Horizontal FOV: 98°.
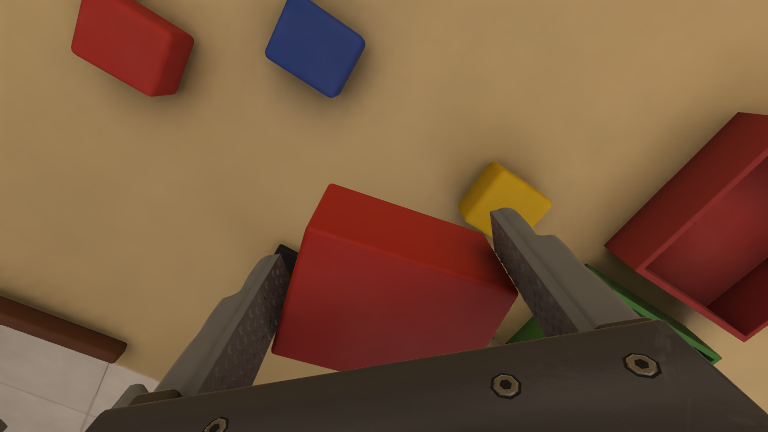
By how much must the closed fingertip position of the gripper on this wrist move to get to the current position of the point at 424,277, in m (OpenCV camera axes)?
(0.013, 0.006, -0.034)

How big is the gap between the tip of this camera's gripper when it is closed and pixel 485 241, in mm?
46

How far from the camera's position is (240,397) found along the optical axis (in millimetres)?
64

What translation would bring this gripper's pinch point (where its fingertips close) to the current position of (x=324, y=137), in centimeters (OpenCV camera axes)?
(-4.6, -7.5, 10.0)

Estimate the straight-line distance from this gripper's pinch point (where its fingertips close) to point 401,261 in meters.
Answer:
0.04

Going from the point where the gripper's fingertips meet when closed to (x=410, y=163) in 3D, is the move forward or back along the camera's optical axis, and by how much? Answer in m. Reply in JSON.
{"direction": "forward", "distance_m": 0.108}

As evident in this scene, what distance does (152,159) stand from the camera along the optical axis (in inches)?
10.24

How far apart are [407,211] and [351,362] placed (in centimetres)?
6.9

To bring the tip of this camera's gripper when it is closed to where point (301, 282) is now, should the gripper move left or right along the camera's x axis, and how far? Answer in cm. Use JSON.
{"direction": "left", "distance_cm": 3.1}

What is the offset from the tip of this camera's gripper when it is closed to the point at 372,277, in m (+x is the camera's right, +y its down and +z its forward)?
(-0.005, 0.006, -0.034)

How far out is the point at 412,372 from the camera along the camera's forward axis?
60 millimetres

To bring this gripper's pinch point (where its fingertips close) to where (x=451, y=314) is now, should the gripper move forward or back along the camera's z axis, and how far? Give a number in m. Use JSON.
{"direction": "back", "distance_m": 0.028}

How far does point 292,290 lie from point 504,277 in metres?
0.08

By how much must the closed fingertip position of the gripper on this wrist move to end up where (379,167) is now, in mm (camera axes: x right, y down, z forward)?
(-5, -54, 109)

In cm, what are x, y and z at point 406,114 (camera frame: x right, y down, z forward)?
(1.6, -7.4, 24.5)

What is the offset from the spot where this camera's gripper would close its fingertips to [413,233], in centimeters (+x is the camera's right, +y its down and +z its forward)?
(1.1, -0.9, -1.7)

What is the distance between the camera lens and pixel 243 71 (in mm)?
235

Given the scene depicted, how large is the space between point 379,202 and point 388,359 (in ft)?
0.22

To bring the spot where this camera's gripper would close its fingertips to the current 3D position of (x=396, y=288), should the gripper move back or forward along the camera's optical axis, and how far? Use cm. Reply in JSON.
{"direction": "back", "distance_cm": 3.2}

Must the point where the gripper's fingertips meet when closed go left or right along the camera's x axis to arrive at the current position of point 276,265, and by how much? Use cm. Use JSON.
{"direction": "left", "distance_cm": 4.8}
